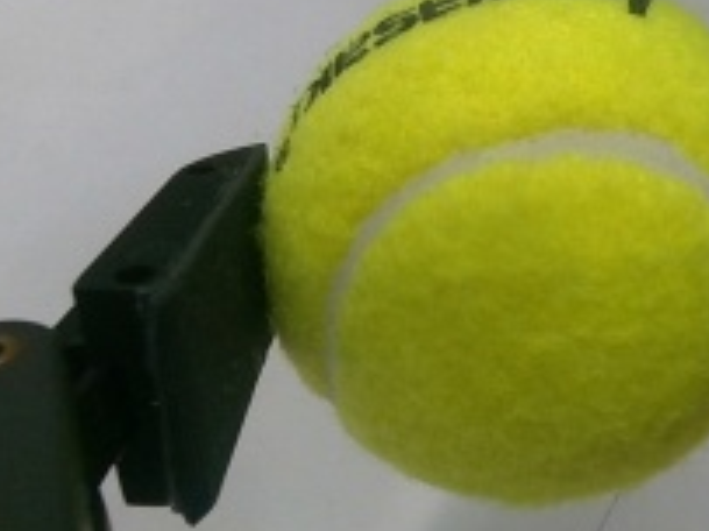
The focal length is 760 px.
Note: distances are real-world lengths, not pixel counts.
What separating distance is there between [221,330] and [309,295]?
1.4cm

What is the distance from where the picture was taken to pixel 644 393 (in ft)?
0.212

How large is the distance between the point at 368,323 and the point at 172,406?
0.023 meters

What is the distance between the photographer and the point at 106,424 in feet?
0.258

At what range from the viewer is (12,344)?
79 mm

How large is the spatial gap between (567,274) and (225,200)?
44 millimetres

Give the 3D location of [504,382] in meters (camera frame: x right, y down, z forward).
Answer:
(0.013, 0.010, 0.065)

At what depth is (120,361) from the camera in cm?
7.8

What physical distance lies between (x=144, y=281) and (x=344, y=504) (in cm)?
13.9

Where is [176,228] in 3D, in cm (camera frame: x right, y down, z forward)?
(-1.9, -0.4, 8.5)

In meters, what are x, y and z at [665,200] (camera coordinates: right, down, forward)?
(0.026, -0.005, 0.060)

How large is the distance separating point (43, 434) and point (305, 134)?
0.034 m

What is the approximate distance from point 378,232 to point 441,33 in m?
0.018

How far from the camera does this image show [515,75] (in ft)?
0.204

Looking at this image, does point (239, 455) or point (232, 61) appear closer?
point (239, 455)

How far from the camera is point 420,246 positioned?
0.063 meters

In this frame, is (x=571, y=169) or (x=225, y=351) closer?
(x=571, y=169)

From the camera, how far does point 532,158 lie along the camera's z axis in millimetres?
60

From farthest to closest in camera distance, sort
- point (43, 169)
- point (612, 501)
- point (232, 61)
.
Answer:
point (232, 61)
point (43, 169)
point (612, 501)

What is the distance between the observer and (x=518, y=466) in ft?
0.233

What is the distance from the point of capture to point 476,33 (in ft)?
0.212

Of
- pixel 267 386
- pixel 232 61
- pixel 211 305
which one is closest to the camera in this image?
pixel 211 305

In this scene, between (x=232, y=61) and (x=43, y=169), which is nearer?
(x=43, y=169)
